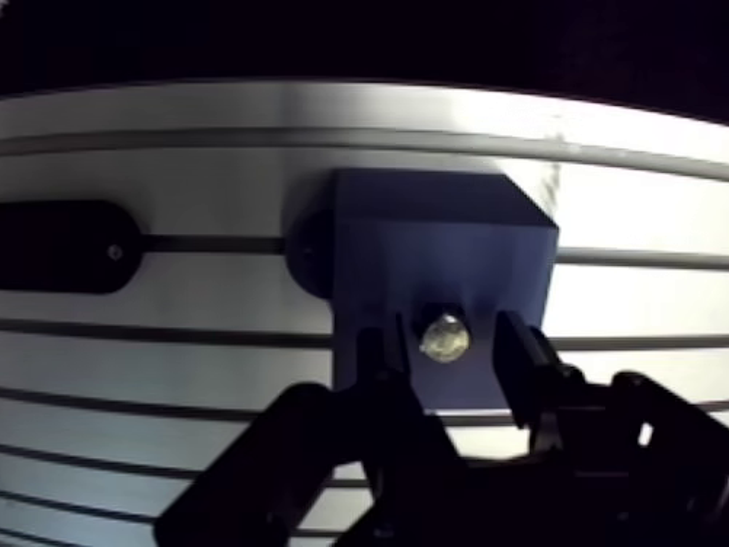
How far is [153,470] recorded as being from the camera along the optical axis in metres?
0.314

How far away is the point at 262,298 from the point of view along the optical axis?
0.863 feet

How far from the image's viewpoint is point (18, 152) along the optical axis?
0.230m

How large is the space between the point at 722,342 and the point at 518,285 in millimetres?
201

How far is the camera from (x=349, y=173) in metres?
0.226

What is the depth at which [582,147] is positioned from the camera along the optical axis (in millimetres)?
238

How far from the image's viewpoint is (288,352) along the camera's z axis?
0.905ft

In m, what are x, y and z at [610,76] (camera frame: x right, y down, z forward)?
(0.111, -0.089, 0.224)

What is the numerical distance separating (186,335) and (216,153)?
9.7cm

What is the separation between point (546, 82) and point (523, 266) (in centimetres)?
9.9

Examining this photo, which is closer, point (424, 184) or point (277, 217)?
point (424, 184)

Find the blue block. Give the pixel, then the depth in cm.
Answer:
(438,240), 17.3 cm

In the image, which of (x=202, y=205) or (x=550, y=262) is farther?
(x=202, y=205)

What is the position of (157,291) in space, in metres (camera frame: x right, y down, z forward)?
(-0.101, 0.009, 0.260)

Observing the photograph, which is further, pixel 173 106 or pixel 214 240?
pixel 214 240

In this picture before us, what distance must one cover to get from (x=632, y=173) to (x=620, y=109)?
32mm

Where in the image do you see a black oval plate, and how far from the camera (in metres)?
(53, 245), 0.233 metres

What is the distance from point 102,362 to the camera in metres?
0.277

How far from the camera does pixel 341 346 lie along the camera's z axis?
0.186 meters
